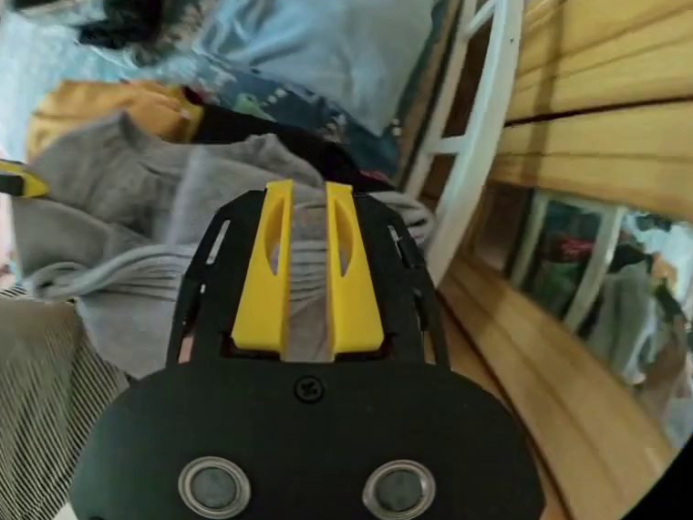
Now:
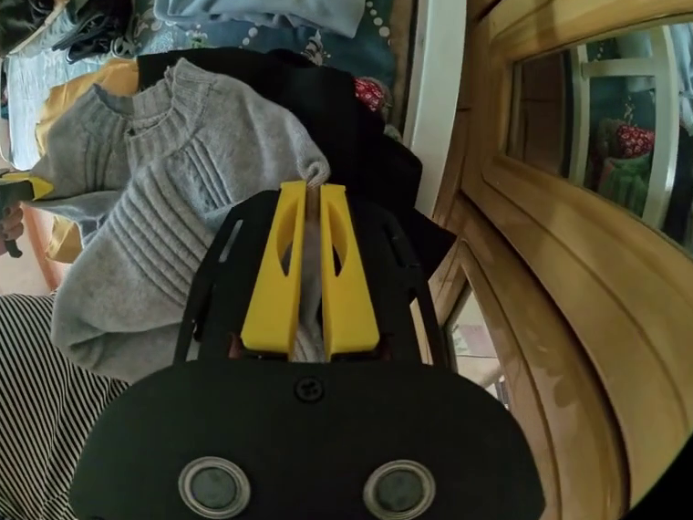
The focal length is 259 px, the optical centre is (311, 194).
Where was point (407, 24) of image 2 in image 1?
[416, 128]
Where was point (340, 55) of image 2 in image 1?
[358, 144]
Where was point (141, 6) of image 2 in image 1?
[171, 19]
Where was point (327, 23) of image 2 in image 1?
[362, 120]
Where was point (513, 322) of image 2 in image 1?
hidden
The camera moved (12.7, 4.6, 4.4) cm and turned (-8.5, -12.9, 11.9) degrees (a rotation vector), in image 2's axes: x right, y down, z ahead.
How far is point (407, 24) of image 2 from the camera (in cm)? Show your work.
Match in image 1: (416, 128)
Lens distortion: too large to triangulate
Depth by eye ≈ 41.9 cm
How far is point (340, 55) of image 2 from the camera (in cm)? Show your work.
Match in image 1: (358, 144)
Lens distortion: too large to triangulate
Depth by eye ≈ 44.5 cm
